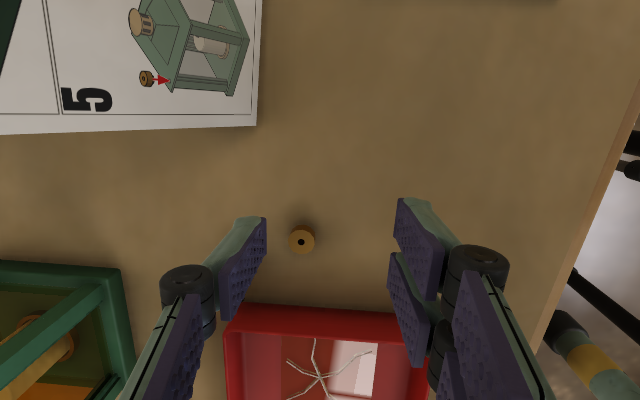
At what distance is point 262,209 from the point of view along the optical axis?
1.000ft

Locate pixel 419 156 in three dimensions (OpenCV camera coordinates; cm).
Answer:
(8.7, -3.8, 27.9)

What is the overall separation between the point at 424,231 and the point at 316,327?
232 millimetres

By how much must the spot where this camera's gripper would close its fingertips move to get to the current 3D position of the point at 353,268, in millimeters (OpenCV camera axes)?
(30, 45, 190)

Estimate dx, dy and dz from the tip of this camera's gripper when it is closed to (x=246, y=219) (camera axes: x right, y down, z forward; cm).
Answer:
(-3.4, -1.5, 0.7)

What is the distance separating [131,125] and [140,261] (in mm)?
194

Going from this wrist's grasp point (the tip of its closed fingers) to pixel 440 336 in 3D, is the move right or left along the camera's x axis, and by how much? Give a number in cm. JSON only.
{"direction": "right", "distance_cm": 3.2}

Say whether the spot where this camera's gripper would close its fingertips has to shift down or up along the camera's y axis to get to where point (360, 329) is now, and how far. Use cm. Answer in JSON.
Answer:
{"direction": "down", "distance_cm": 10.0}

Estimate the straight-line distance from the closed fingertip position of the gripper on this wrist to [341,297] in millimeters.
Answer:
218

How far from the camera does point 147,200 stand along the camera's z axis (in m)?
0.31

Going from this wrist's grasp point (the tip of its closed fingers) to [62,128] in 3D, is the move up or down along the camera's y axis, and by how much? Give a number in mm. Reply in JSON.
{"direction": "up", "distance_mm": 60}

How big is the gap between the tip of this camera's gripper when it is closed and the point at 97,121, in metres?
0.15

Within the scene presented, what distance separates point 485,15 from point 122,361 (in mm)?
479

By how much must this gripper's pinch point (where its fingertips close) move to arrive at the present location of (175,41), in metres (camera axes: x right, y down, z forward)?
(-0.093, -0.121, 0.069)

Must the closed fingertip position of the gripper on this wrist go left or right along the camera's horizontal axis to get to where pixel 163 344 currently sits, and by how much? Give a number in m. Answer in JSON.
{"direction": "left", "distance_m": 0.037}

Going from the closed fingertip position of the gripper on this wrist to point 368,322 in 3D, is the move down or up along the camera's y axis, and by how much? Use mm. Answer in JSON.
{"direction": "down", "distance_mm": 97}

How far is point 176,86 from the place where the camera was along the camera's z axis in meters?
0.21

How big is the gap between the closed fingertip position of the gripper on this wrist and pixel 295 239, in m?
0.17

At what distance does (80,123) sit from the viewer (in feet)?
0.55

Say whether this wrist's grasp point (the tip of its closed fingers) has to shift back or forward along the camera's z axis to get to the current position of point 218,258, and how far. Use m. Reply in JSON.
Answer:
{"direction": "back", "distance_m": 0.024}
